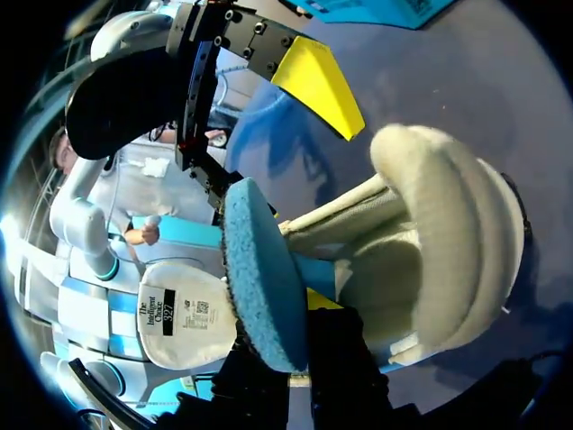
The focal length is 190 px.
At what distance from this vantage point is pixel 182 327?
0.325ft

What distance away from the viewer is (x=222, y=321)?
116 millimetres

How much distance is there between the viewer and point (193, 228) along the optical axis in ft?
7.178

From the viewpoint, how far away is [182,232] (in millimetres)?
2106

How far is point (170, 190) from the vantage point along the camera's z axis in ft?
2.262

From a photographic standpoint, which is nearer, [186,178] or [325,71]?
[325,71]

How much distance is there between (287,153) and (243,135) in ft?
1.233

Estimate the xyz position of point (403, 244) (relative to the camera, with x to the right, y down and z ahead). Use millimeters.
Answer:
(82, 21, 115)

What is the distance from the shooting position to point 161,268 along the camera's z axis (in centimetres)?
10.4

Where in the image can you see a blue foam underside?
(260, 277)

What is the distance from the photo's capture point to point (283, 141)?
0.334 m

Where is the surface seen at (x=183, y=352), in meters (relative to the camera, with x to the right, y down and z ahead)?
(-0.072, 0.092, 0.089)

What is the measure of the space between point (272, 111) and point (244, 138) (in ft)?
0.630

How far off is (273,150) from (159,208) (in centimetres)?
62.5

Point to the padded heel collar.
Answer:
(441, 260)

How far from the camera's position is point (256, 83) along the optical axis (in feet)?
5.580

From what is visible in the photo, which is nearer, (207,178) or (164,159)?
(207,178)

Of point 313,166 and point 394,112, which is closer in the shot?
point 394,112

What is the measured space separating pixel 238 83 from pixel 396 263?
2.190m
